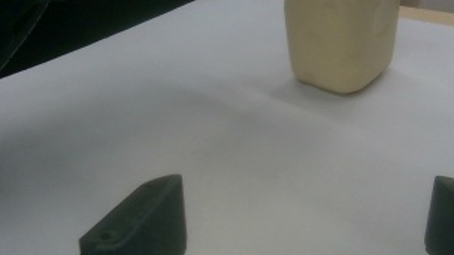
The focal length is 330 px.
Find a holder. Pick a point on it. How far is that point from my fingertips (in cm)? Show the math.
Where the fingertips would meet: at (301, 188), depth: about 11.2 cm
Holder: at (341, 39), depth: about 26.7 cm
Ahead = object depth - fingertip depth = 26.7 - 11.2 = 15.5 cm
Right of the fingertips: about 4.5 cm
Down from the fingertips: about -11.4 cm
Straight-line distance = sqrt(ahead^2 + right^2 + down^2) = sqrt(15.5^2 + 4.5^2 + (-11.4)^2) = 19.8 cm
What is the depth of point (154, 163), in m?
0.272
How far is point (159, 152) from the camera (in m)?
0.282
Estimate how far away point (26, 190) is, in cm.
26.8
